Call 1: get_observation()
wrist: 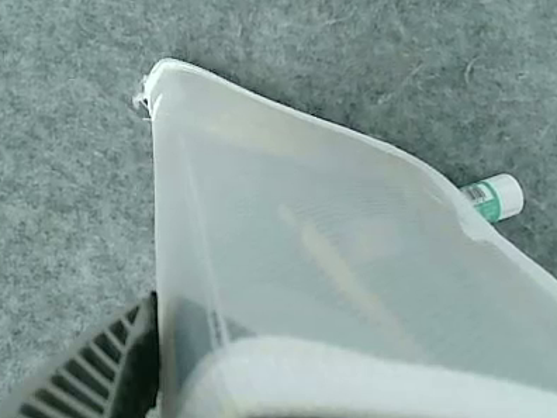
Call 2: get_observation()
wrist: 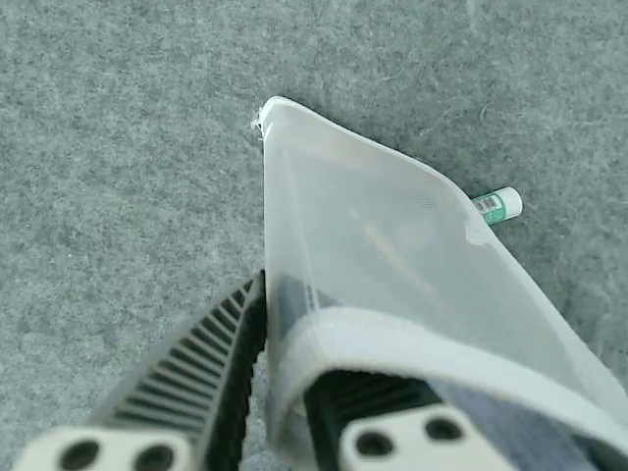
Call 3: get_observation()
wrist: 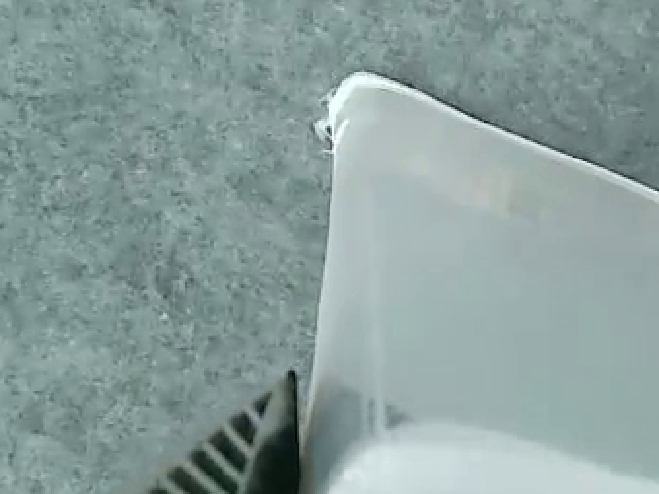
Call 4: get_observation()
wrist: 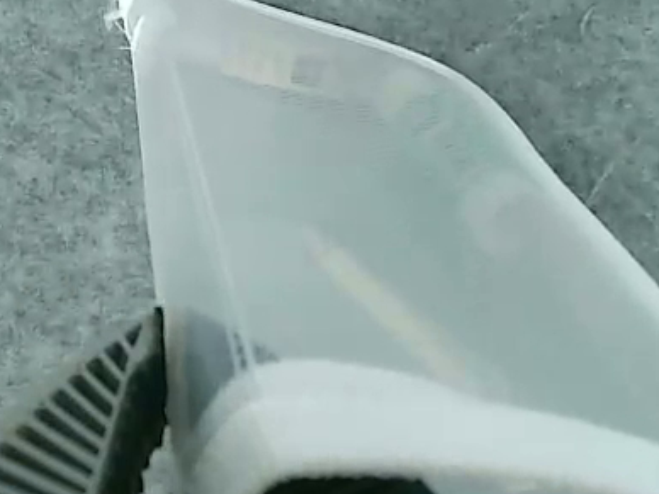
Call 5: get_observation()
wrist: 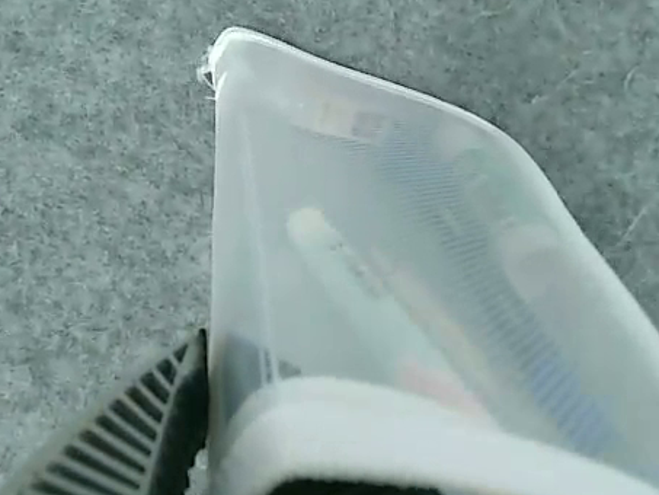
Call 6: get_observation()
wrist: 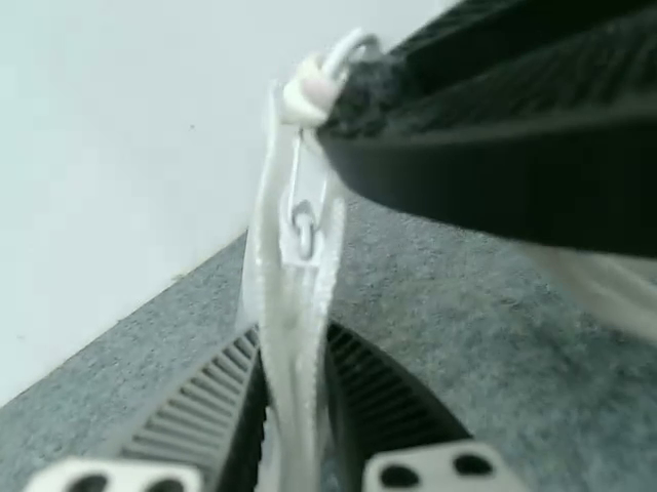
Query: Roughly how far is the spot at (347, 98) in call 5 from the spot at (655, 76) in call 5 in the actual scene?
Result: roughly 147 millimetres
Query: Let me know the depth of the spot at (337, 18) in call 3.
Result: roughly 292 millimetres
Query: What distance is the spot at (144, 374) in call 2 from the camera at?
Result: roughly 89 millimetres
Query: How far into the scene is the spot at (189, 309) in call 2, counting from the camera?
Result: roughly 278 millimetres
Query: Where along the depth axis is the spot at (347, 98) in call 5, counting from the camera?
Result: roughly 284 millimetres
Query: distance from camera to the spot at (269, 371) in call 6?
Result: roughly 107 millimetres
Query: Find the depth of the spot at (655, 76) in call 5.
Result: roughly 320 millimetres
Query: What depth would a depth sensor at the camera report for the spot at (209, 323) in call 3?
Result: roughly 280 millimetres
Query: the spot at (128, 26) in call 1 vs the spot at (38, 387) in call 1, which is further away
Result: the spot at (128, 26) in call 1
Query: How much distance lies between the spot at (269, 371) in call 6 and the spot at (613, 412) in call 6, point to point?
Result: roughly 199 millimetres
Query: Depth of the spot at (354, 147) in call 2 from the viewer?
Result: roughly 285 millimetres
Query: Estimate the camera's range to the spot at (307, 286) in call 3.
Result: roughly 282 millimetres
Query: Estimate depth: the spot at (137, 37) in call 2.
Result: roughly 279 millimetres
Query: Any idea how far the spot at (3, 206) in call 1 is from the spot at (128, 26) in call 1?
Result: roughly 99 millimetres
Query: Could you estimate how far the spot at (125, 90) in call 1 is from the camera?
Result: roughly 287 millimetres
